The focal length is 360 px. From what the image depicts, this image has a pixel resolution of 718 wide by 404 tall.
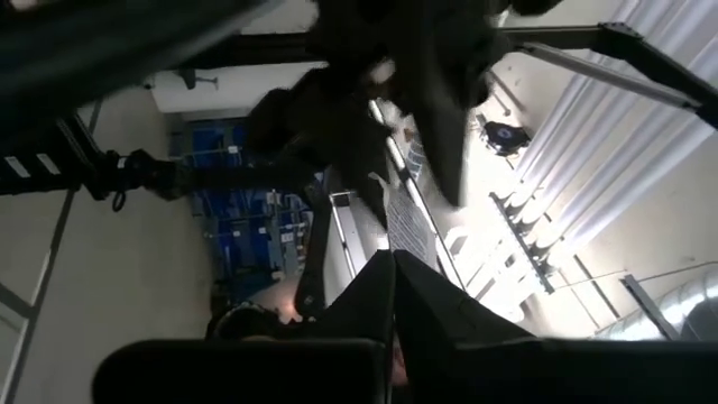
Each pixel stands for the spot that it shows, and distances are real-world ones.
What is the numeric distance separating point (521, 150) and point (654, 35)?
136.3cm

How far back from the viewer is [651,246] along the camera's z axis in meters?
1.92

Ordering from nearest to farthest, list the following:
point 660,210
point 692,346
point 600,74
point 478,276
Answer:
1. point 692,346
2. point 600,74
3. point 660,210
4. point 478,276

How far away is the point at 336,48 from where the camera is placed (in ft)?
0.57

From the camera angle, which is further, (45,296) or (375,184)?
(45,296)

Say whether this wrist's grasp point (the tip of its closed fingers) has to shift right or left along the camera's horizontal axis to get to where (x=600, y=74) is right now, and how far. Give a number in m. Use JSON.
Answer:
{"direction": "right", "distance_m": 0.404}

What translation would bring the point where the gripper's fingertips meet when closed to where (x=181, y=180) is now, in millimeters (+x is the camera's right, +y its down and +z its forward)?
(-348, -67, 568)

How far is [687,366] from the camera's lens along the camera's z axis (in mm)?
35

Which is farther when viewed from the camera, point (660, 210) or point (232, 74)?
point (232, 74)

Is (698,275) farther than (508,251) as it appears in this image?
No

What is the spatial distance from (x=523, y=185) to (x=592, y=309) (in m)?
0.98

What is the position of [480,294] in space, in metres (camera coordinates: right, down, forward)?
(0.970, 0.723, 2.945)

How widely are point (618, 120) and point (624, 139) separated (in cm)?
9.4

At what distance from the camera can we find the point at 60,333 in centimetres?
208.1

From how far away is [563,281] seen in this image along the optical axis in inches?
94.36

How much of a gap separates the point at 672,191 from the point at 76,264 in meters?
3.44

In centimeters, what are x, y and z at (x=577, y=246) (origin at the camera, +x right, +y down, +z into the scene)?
(115.4, 21.8, 192.9)

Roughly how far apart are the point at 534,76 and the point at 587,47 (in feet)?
7.22

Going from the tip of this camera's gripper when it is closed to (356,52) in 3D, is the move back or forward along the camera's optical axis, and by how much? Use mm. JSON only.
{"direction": "forward", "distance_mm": 64}

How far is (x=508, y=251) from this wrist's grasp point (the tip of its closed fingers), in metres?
2.59

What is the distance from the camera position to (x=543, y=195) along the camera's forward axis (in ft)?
6.89

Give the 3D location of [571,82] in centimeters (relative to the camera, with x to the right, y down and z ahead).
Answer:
(103.8, -60.7, 177.8)

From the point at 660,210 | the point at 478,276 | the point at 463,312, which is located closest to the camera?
the point at 463,312

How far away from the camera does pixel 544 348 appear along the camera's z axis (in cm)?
3.5

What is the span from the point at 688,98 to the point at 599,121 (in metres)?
1.24

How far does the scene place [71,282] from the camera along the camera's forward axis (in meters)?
2.25

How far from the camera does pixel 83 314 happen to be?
2.31 metres
